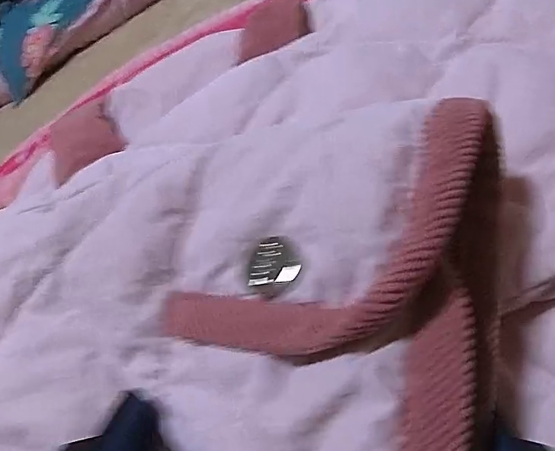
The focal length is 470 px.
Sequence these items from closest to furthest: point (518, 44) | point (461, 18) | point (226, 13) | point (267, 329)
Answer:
point (267, 329), point (518, 44), point (461, 18), point (226, 13)

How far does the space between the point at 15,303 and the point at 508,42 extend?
8.70 inches

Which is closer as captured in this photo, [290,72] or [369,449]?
[369,449]

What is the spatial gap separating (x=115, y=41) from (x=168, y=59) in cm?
66.1

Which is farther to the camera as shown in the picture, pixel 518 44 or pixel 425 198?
pixel 518 44

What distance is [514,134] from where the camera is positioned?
134 mm

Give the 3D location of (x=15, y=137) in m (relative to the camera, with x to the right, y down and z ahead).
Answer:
(-0.529, -0.189, 0.833)

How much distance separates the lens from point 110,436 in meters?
0.085

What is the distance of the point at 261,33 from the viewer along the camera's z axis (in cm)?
29.4

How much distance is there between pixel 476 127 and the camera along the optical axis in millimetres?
97

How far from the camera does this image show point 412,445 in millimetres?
76

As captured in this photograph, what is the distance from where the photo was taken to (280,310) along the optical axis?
0.101m

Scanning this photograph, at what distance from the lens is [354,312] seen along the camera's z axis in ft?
0.295

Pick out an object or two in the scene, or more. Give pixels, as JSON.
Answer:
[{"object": "silver snap", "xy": [272, 262]}, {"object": "jacket", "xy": [310, 204]}]

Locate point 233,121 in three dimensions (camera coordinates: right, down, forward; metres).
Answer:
(-0.020, -0.048, 0.212)

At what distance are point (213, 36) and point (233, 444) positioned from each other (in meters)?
0.312

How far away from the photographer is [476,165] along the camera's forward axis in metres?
0.098

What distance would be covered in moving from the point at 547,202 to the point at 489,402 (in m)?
0.063
